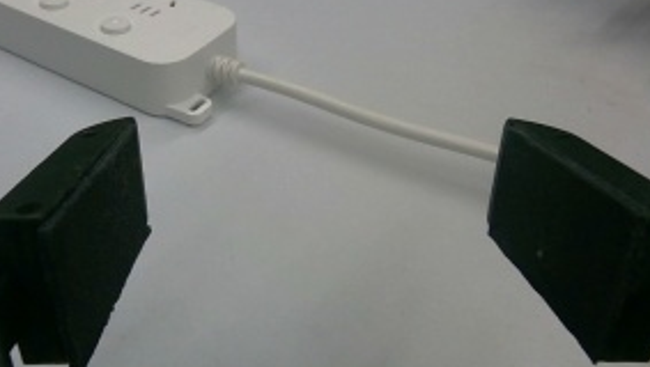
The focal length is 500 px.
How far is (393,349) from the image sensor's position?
174 mm

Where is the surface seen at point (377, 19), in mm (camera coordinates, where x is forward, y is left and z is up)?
(347, -36, 114)

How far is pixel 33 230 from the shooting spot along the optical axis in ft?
0.221

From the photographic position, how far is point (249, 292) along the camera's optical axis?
7.16 inches

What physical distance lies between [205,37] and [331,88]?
77 millimetres

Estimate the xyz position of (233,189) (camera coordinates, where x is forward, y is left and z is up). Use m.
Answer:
(0.217, 0.041, -0.002)

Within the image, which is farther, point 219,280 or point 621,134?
point 621,134

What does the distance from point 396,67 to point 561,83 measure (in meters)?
0.102

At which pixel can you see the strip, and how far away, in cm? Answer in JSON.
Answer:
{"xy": [70, 5], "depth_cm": 24.7}

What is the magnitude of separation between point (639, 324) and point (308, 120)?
192mm

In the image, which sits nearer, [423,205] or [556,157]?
[556,157]

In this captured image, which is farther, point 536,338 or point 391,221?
point 391,221

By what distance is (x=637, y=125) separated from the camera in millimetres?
292

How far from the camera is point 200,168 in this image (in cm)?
22.3

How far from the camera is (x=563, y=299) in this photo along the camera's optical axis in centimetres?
9.4

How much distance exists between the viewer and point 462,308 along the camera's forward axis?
0.189 m

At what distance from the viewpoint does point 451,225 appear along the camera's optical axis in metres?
0.219

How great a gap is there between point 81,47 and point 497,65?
0.798ft
